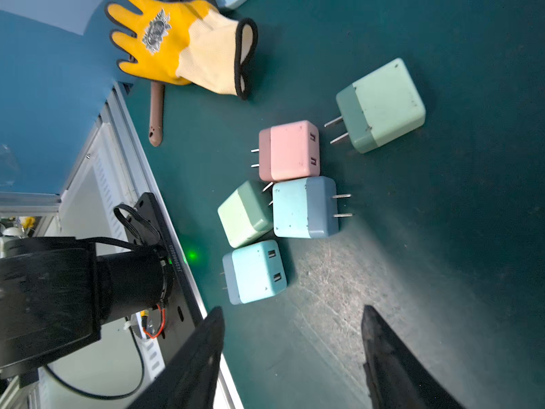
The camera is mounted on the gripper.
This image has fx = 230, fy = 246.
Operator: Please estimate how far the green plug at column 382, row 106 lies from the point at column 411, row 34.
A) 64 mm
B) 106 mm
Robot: A
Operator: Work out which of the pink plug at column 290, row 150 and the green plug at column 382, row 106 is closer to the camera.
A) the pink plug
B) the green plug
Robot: B
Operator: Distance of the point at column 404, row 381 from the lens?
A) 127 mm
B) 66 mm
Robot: B
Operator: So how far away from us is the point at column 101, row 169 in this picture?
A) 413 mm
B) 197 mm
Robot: A
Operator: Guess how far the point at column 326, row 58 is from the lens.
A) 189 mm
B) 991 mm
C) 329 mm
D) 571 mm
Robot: A
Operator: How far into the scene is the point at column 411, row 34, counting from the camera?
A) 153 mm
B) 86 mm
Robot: A
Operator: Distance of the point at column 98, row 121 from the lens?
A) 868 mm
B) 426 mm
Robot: B
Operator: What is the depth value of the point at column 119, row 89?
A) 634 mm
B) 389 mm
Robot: B
